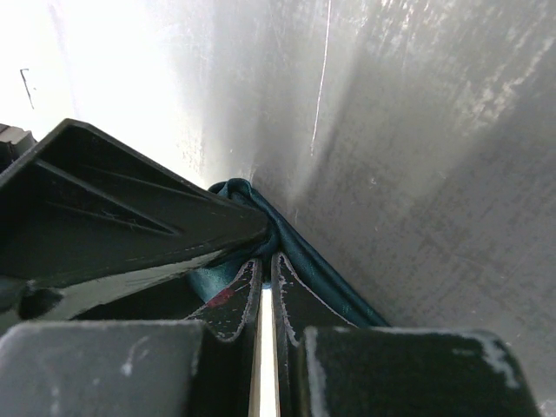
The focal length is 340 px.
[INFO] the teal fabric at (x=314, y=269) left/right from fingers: 2 centimeters to the right
